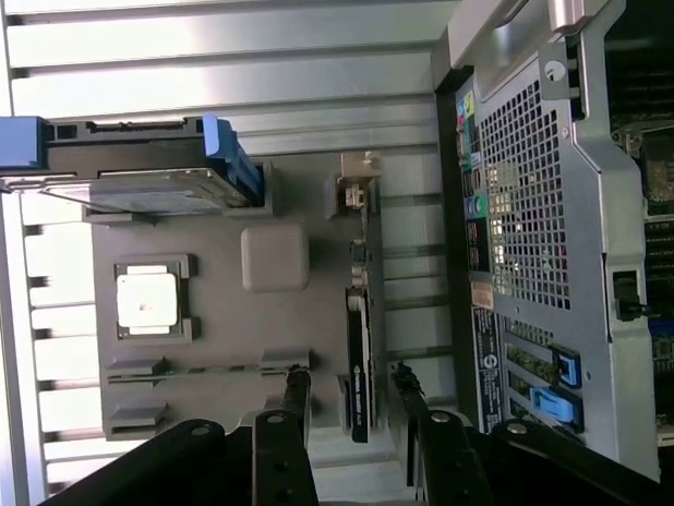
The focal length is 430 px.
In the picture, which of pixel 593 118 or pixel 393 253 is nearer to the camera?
pixel 593 118

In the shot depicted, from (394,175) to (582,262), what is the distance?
17.5 cm

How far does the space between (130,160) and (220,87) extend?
0.587 feet

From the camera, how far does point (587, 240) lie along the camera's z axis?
17.9 cm

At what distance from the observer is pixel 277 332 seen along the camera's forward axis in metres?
0.32

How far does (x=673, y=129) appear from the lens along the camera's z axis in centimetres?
32.3

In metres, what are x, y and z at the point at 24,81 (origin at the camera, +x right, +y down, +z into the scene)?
(-0.239, -0.132, 0.323)

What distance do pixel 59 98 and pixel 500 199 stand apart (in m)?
0.33

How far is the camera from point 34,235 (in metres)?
0.32

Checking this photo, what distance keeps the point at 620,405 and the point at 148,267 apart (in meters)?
0.29

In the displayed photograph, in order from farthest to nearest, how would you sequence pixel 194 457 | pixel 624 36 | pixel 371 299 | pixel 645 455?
1. pixel 624 36
2. pixel 371 299
3. pixel 645 455
4. pixel 194 457

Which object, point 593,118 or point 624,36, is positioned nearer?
point 593,118

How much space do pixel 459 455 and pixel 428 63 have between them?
1.030ft

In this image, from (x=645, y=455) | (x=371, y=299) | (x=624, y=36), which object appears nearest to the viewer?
(x=645, y=455)

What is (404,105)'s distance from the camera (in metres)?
0.33

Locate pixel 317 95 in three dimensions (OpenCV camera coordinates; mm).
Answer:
(-15, -122, 332)

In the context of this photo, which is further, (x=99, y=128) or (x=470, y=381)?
(x=470, y=381)

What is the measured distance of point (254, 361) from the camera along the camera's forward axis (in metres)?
0.32

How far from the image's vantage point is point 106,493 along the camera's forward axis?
73mm

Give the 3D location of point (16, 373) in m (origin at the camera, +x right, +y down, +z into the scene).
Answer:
(-0.245, 0.092, 0.321)

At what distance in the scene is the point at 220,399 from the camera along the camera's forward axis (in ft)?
1.05

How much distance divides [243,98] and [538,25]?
21.2 cm

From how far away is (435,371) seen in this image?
33.5cm
